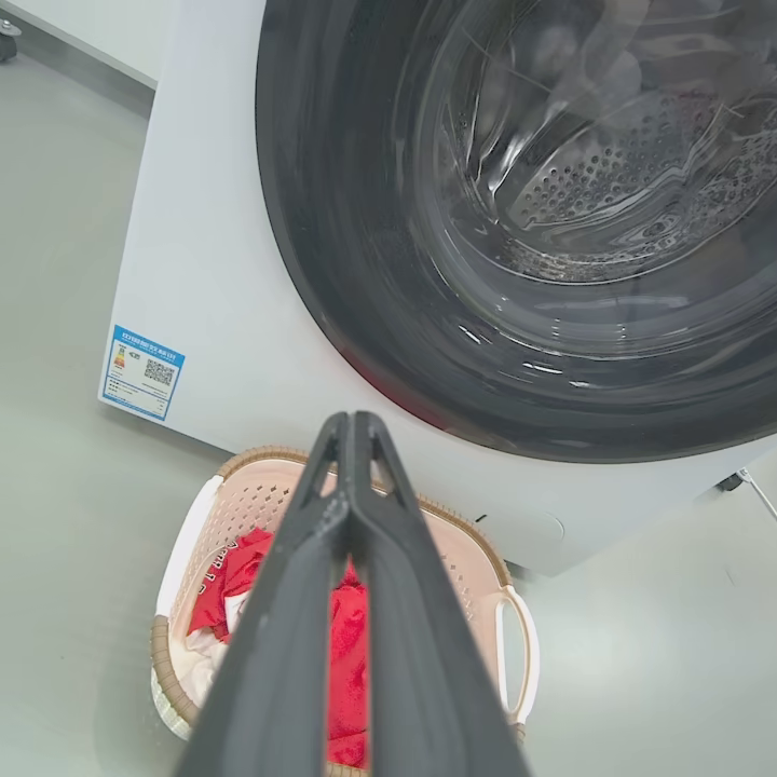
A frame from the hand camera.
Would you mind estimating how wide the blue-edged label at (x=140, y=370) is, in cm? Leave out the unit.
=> 6.9
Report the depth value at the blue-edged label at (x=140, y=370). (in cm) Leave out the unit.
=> 52.6
